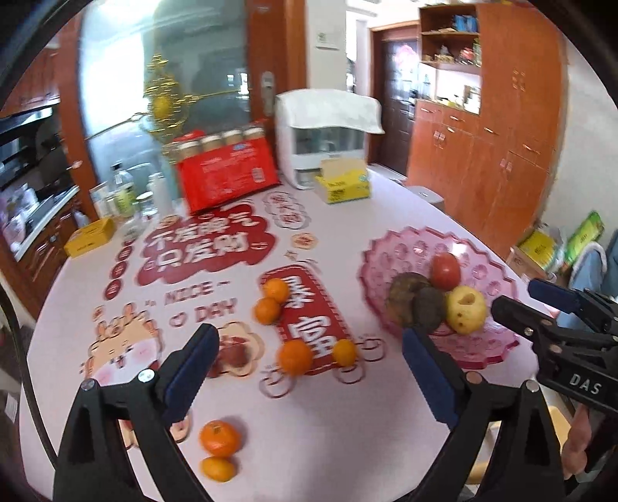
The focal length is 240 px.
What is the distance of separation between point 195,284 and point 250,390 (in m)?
0.228

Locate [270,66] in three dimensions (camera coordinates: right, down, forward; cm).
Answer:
(-11.9, -62.6, 56.4)

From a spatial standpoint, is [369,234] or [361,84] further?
[361,84]

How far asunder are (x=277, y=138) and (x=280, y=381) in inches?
26.02

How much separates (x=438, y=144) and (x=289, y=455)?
2261 mm

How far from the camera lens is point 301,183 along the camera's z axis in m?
0.676

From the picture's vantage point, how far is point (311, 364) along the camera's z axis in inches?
10.57

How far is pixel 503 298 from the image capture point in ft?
0.388

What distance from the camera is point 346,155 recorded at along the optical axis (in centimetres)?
63.8

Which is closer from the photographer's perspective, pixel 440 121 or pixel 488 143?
pixel 488 143

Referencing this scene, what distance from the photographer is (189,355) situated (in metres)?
0.081

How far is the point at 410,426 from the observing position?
21.1 centimetres

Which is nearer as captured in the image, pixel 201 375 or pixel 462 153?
pixel 201 375

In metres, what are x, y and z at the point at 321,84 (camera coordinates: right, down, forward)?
(0.046, -0.605, 0.646)

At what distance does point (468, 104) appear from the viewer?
1.290 meters

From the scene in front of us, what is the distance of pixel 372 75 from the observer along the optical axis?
93.44 inches

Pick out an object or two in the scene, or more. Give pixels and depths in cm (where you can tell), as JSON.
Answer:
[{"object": "white appliance", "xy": [328, 135], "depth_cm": 61.2}, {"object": "yellow tissue box", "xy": [343, 185], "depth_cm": 59.5}, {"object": "pink glass bowl", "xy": [498, 351]}]

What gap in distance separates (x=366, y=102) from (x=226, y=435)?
80.3cm
